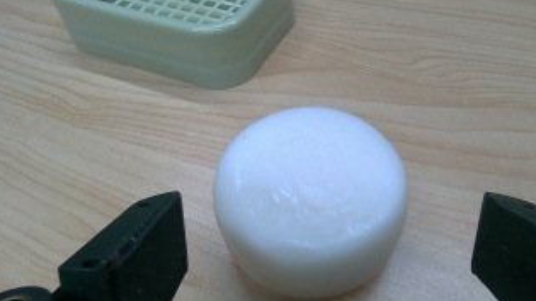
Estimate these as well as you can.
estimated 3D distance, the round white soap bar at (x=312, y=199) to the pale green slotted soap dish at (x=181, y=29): 12 cm
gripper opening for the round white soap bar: 6 cm
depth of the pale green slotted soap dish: 17 cm
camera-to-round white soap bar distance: 11 cm
